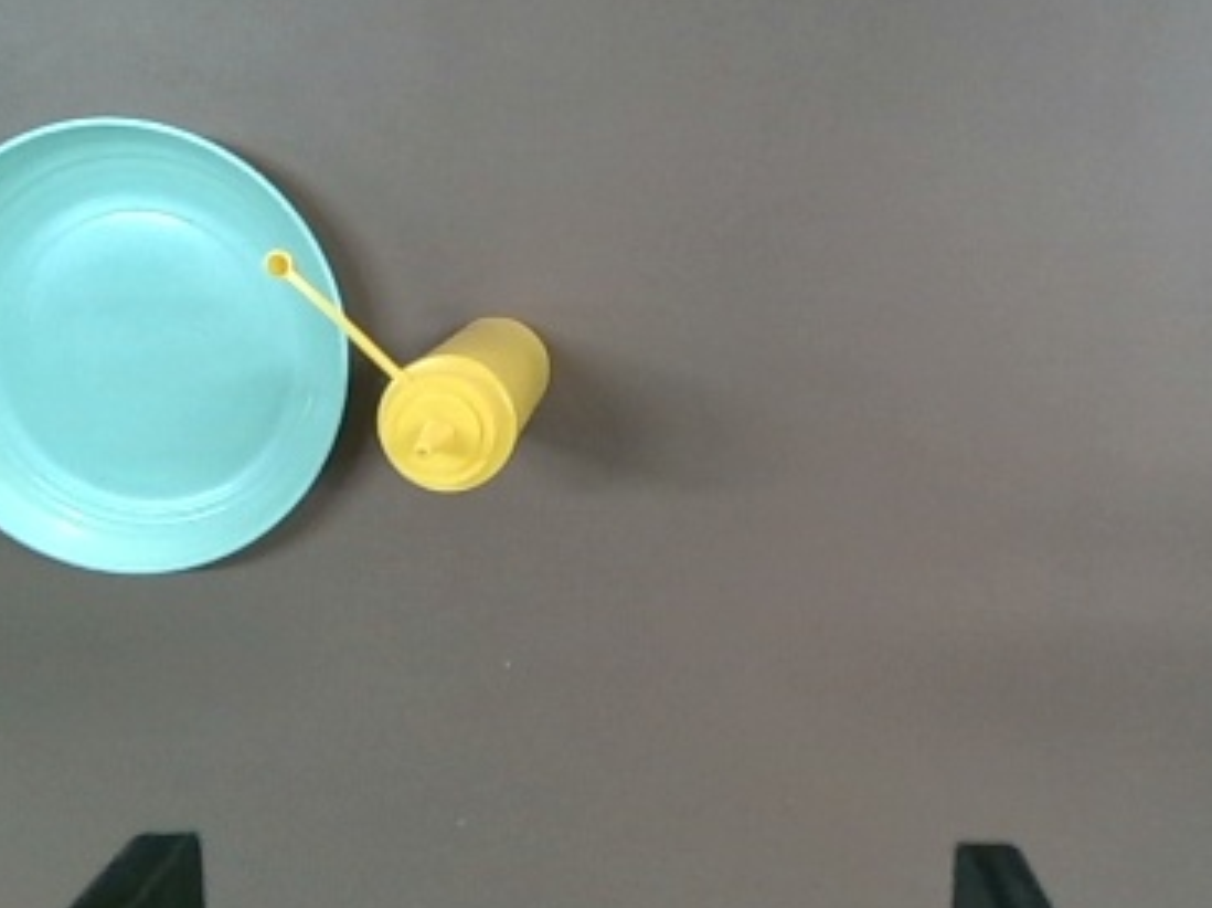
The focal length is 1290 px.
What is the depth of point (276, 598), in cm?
59.6
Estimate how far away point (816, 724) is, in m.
0.602
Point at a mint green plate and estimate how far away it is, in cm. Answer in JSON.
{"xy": [117, 382], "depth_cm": 57.4}
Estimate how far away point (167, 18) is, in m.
0.555
